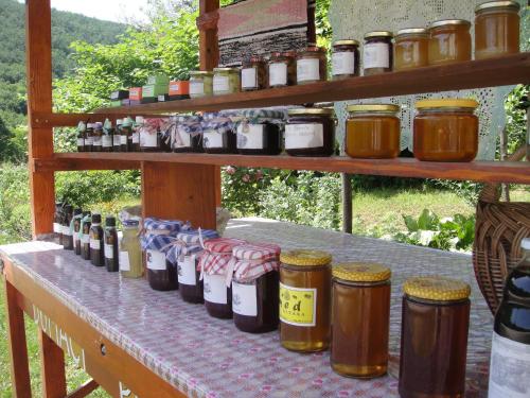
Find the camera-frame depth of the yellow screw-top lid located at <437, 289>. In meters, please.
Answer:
1.151 m.
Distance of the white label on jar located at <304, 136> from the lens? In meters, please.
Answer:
1.383 m.
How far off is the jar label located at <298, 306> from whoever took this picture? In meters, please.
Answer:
1.321 m.
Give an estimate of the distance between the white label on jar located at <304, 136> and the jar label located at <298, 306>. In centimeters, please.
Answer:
27.9 cm.
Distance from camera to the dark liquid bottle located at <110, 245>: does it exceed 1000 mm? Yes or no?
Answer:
Yes.
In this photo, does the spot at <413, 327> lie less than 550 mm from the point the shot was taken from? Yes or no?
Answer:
No.
